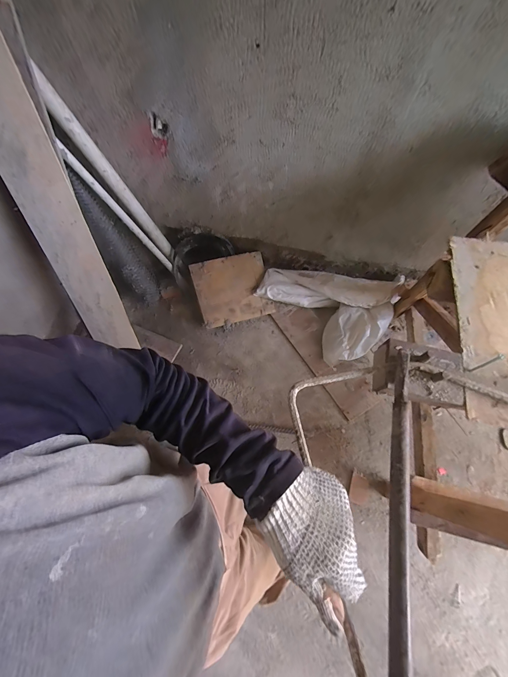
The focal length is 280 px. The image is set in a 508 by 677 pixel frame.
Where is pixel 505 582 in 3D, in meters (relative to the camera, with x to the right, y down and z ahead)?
(0.949, 0.920, 1.053)

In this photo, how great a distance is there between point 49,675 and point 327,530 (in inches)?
8.59

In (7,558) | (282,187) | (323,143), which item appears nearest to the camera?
(7,558)

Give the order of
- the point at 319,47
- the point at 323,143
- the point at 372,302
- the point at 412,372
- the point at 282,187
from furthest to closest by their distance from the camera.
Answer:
the point at 372,302, the point at 282,187, the point at 323,143, the point at 319,47, the point at 412,372

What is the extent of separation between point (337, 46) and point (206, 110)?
0.405 m

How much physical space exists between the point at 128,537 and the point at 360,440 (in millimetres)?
1218

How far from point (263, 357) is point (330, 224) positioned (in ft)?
2.218

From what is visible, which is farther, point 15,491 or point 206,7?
point 206,7

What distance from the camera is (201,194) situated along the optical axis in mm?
1165

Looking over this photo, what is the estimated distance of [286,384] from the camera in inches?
51.83

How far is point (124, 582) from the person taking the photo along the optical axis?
19.8 centimetres

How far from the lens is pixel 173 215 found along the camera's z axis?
1.263 m

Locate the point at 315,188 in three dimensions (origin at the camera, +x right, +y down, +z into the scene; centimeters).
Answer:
(23.2, -56.2, 104.8)

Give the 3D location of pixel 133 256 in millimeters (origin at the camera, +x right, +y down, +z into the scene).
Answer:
(-578, -395, 1339)

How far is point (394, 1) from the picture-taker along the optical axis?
603mm

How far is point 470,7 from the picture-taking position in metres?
0.591

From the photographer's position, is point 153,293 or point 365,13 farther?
point 153,293

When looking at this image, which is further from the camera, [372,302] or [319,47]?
[372,302]

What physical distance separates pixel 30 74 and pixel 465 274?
111.8 cm

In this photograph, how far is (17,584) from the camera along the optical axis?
0.457 feet

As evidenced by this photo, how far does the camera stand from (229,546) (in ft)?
1.615

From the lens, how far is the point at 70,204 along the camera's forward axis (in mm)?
926

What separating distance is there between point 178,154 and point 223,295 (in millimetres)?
613
